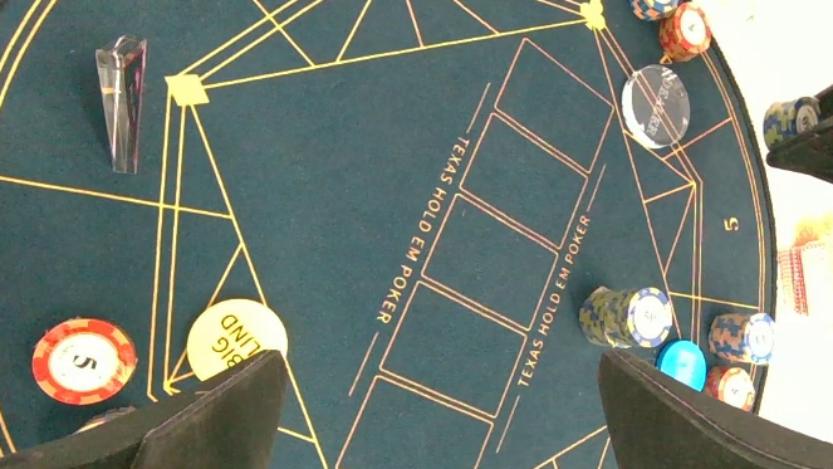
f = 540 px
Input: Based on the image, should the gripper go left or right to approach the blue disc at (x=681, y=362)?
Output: right
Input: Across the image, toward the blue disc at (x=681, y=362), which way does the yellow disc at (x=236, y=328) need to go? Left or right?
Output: right
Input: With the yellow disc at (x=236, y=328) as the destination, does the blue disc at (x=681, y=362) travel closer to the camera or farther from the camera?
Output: closer
